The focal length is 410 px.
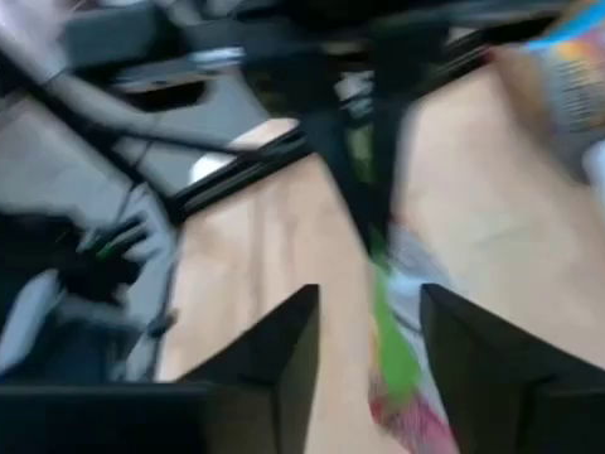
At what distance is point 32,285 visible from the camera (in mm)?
1098

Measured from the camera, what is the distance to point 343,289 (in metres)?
0.508

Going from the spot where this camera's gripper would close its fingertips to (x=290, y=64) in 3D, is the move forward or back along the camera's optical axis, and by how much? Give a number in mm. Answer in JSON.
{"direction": "forward", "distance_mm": 24}

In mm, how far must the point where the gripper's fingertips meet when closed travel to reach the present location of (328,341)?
384

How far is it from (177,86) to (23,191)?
4.431 meters

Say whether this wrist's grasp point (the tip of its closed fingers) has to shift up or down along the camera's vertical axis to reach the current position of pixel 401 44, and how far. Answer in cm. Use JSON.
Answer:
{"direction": "up", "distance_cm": 8.0}

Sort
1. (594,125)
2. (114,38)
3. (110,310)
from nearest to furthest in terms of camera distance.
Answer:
1. (114,38)
2. (594,125)
3. (110,310)

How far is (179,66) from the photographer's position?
0.507 feet

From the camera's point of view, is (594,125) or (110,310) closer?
(594,125)

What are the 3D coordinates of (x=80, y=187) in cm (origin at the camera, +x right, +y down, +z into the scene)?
(-172.8, -30.9, 329.7)

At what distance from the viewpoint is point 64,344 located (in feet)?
4.173

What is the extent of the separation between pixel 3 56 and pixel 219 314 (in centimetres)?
45.8

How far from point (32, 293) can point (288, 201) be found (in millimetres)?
793

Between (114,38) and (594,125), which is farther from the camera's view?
(594,125)

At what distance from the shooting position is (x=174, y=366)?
0.585 metres

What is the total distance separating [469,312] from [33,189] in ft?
14.702

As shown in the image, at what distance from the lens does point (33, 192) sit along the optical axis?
3.799m

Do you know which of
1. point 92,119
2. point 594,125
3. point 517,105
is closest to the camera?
point 594,125

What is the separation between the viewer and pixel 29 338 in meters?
0.973

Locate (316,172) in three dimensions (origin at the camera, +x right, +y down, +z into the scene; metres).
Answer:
(0.026, -0.092, 0.688)

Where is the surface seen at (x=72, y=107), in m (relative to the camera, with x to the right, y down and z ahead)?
(-0.345, -0.179, 0.637)

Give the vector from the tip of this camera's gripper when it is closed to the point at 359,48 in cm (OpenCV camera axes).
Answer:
(0.3, -8.4, 4.0)

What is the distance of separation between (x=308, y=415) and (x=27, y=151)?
16.464ft

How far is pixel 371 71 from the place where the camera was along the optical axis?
0.135m

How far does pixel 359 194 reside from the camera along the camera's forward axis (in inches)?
5.62

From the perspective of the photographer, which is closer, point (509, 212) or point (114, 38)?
point (114, 38)

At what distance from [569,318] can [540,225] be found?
0.109 meters
